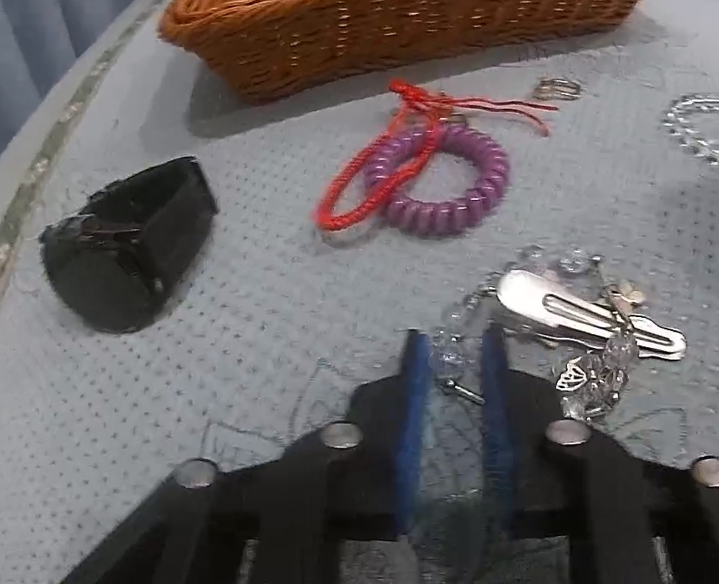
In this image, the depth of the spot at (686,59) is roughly 0.194 metres.
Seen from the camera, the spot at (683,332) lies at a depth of 0.111 metres.
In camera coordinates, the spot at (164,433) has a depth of 0.132 metres.
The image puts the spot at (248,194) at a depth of 0.189 metres.
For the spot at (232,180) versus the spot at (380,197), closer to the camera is the spot at (380,197).
